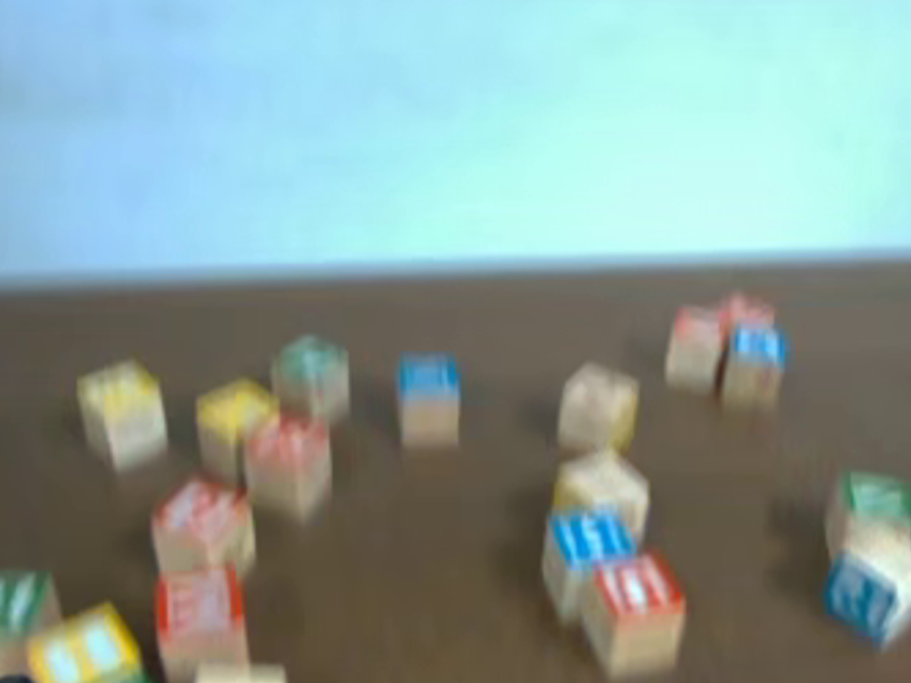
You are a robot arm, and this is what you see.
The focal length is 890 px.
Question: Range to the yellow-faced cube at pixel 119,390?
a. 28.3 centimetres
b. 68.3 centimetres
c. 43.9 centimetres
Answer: c

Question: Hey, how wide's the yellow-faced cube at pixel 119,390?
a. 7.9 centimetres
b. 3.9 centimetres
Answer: b

